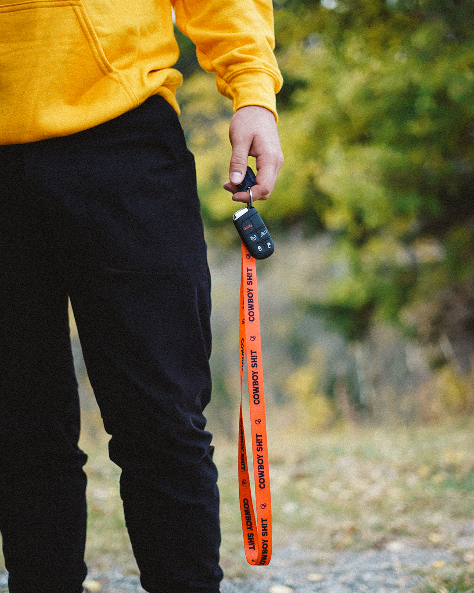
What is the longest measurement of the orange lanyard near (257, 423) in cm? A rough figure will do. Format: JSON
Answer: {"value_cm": 42}
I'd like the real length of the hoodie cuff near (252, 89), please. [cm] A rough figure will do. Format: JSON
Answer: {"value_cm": 8}
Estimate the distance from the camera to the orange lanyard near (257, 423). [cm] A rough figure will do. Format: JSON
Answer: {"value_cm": 102}
